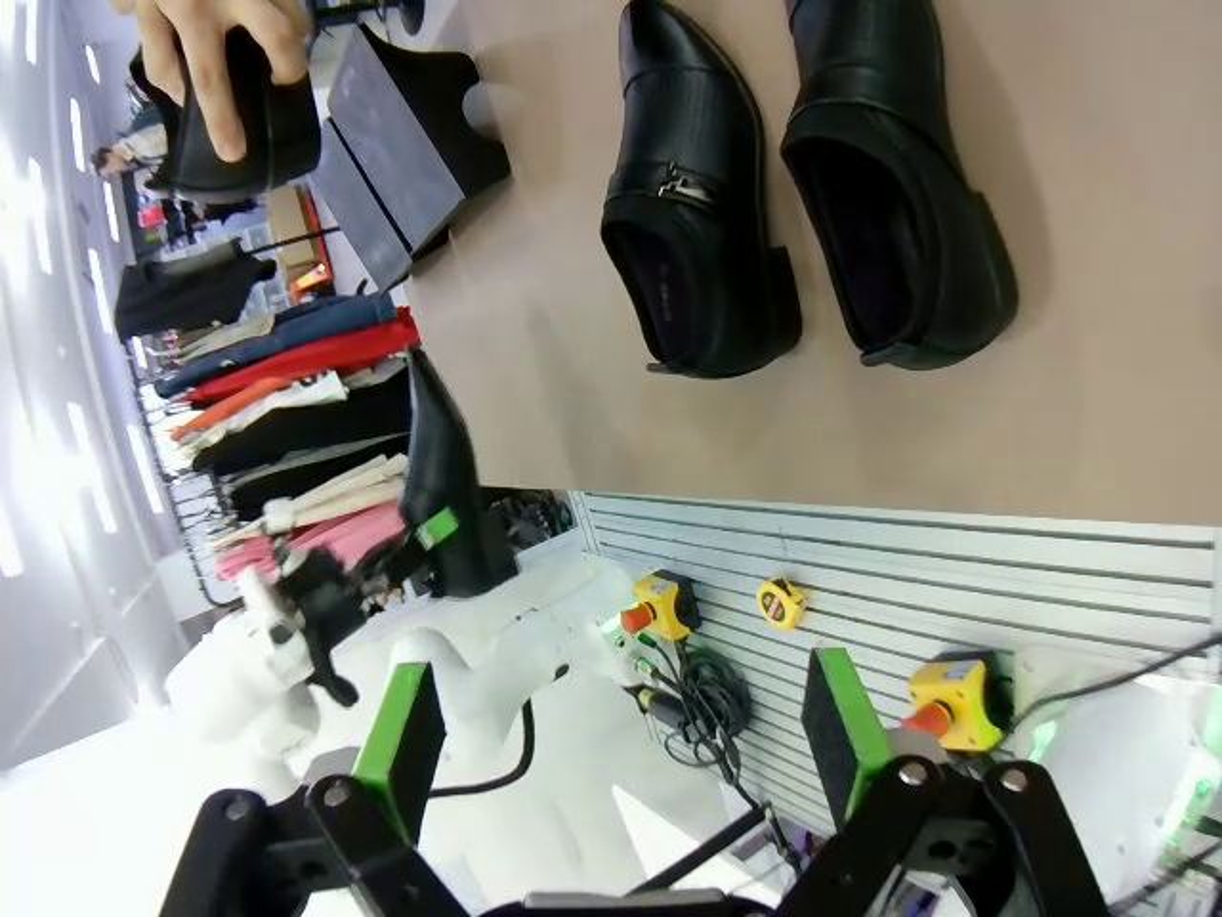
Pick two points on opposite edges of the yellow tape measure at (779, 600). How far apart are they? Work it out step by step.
Real span ≈ 5.8 cm
Opposite edges: (763, 584), (798, 619)
Apparent span = √((798 - 763)² + (619 - 584)²) = 49 px
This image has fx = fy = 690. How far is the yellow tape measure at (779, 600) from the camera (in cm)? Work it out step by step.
Distance from the camera = focal length · real span / apparent span = 690 · 5.8 / 49 = 81.7 cm
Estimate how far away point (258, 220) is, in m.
6.053
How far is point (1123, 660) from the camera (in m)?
0.428
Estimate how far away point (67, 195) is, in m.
3.960
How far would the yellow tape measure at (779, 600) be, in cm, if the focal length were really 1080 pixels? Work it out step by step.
Distance from the camera = focal length · real span / apparent span = 1080 · 5.8 / 49 = 127.8 cm
